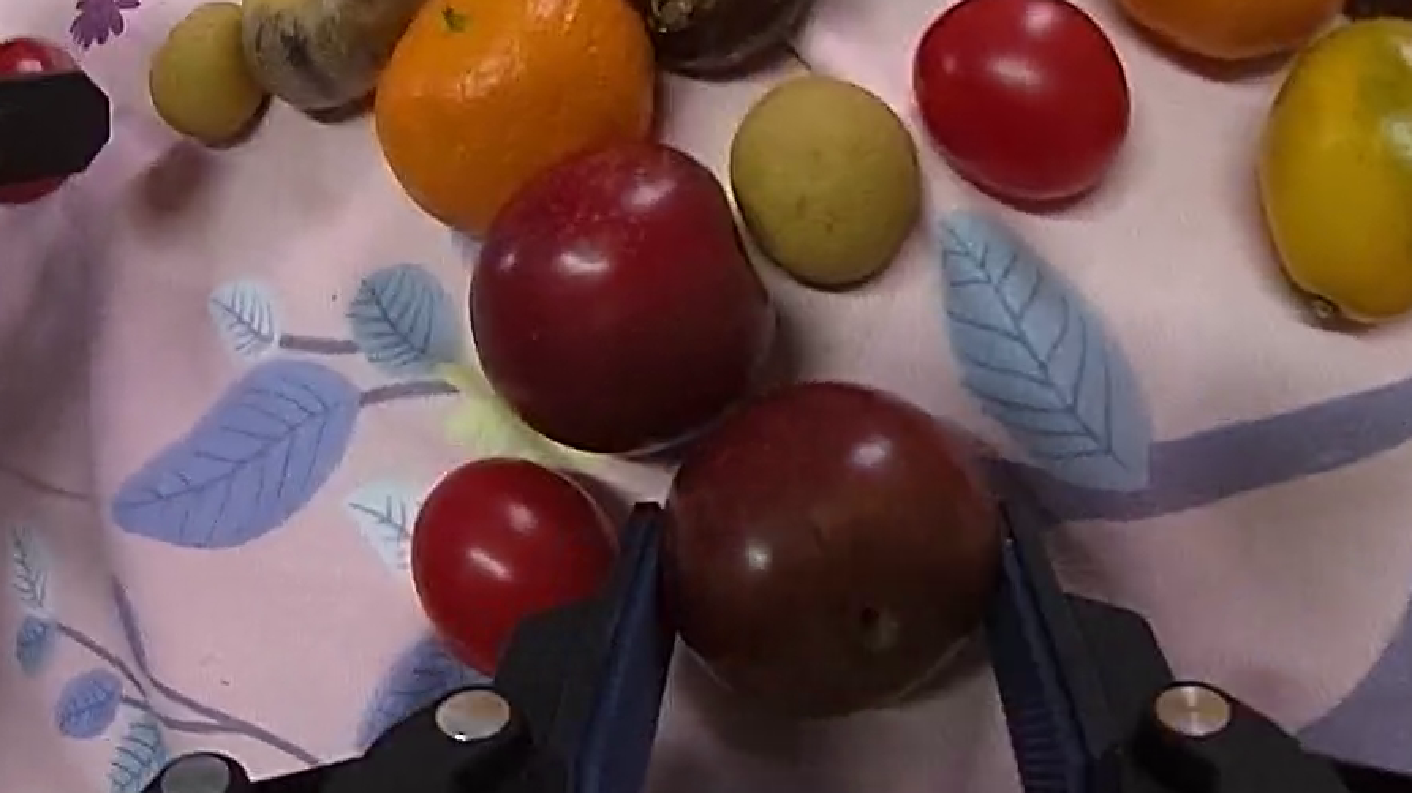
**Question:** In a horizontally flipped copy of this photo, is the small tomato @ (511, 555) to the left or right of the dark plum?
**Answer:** Right

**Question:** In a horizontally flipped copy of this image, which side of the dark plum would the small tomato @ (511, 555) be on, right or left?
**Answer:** Right

